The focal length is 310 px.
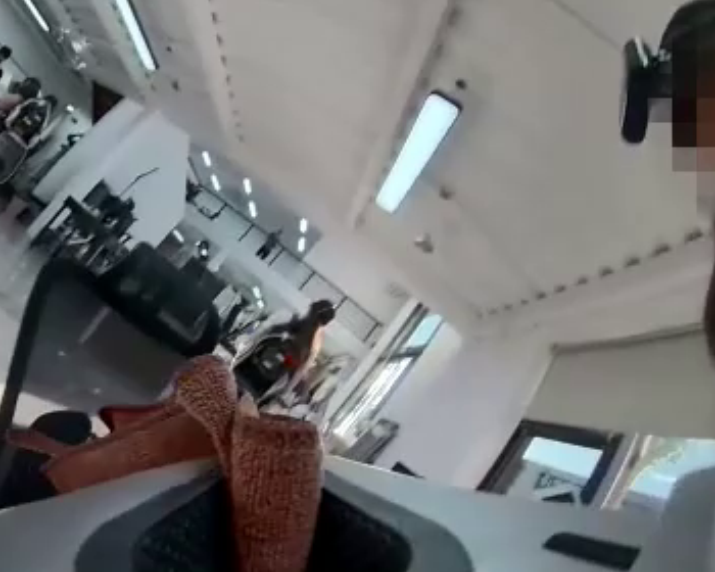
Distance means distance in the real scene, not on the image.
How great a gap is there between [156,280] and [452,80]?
209.8 cm

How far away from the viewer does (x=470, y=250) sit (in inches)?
122.80

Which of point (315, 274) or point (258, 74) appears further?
point (315, 274)

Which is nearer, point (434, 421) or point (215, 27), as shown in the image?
point (215, 27)

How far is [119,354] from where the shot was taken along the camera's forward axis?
1.692ft

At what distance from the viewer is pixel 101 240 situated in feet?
9.47

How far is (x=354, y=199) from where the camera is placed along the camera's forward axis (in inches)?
126.73

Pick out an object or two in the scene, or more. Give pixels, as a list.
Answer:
- cloth (250,499)

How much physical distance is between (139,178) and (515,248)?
540.3cm

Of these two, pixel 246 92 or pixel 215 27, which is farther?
pixel 246 92

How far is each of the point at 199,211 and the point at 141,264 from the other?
6.09m

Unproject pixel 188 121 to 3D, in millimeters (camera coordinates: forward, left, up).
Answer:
(3822, 2330, 2518)

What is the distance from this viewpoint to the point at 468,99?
6.225ft

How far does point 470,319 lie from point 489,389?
1.15 metres

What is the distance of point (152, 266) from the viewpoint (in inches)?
23.16

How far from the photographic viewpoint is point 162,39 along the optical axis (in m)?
2.64

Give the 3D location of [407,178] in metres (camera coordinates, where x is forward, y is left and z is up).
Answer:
(2.296, -0.384, 0.781)

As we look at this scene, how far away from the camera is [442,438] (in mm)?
2948
